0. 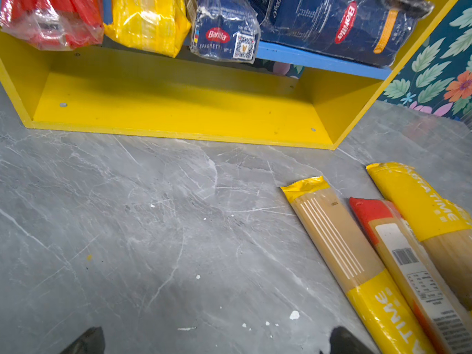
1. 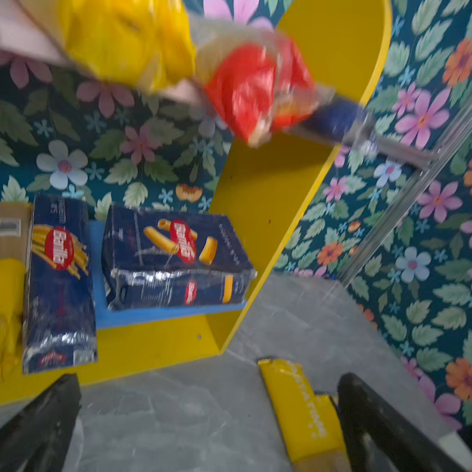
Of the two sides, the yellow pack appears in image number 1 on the left.
